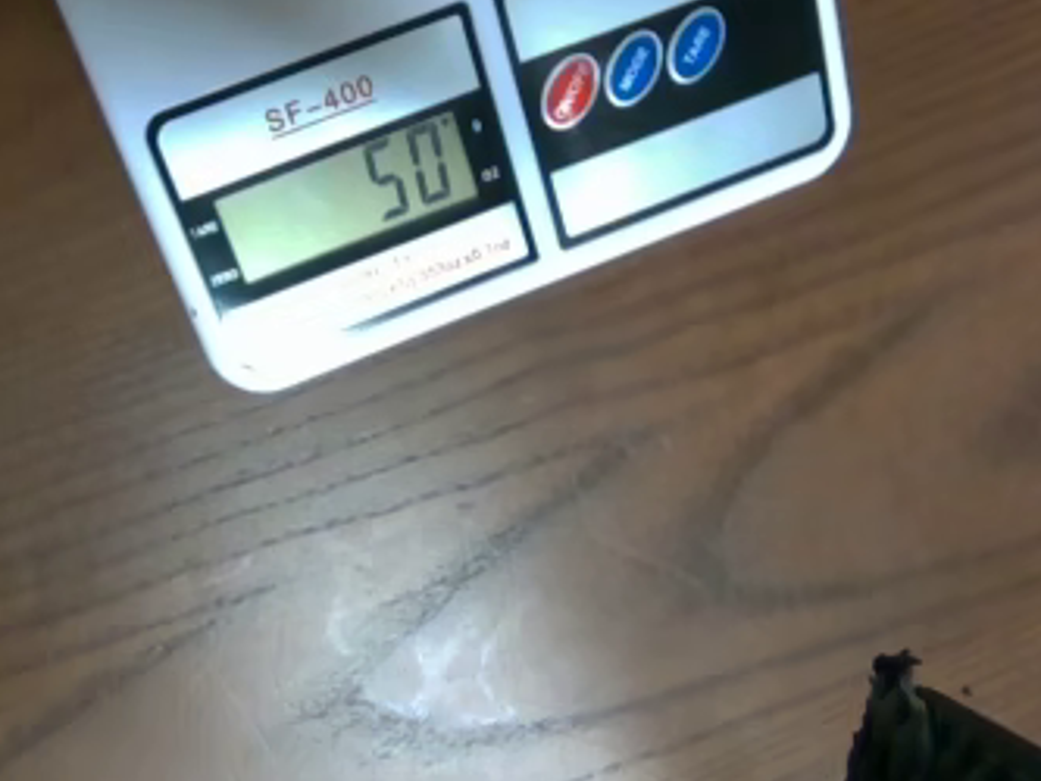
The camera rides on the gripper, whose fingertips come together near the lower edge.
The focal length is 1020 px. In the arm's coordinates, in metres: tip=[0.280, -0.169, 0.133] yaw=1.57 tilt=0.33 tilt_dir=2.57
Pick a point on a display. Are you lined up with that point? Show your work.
Display: pixel (376, 185)
Spot straight below the gripper: (260, 426)
Gap right in the image ≈ 0.022 m
Gap up in the image ≈ 0.054 m
Image right, in the arm's axes = (cos(yaw), sin(yaw)) = (cos(1.57), sin(1.57)) = (0.001, 1.000)
Image up, in the arm's axes = (-sin(yaw), cos(yaw)) = (-1.000, 0.001)
Move = gap right · image right + gap up · image up = 0.022 · (0.001, 1.000) + 0.054 · (-1.000, 0.001) = (-0.054, 0.022) m
Goal = tip + move = (0.280, -0.169) + (-0.054, 0.022) = (0.226, -0.147) m
Length of the move = √((-0.054)² + 0.022²) = 0.058 m
Lined up (within 0.02 m)? 0.058 ≥ 0.02, so no
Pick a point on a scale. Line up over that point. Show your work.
Scale: pixel (439, 104)
Spot straight below the gripper: (260, 426)
Gap right in the image ≈ 0.035 m
Gap up in the image ≈ 0.070 m
Image right, in the arm's axes = (cos(yaw), sin(yaw)) = (cos(1.57), sin(1.57)) = (0.001, 1.000)
Image up, in the arm's axes = (-sin(yaw), cos(yaw)) = (-1.000, 0.001)
Move = gap right · image right + gap up · image up = 0.035 · (0.001, 1.000) + 0.070 · (-1.000, 0.001) = (-0.070, 0.035) m
Goal = tip + move = (0.280, -0.169) + (-0.070, 0.035) = (0.210, -0.134) m
Length of the move = √((-0.070)² + 0.035²) = 0.078 m
Lined up already (within 0.02 m)? 0.078 ≥ 0.02, so no
